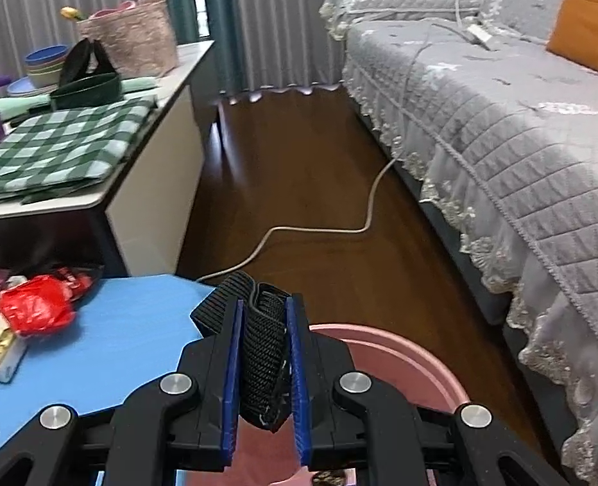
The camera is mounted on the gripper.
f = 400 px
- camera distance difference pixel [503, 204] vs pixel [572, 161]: 15.4 centimetres
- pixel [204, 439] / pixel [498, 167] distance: 58.4 centimetres
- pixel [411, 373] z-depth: 36.1 centimetres
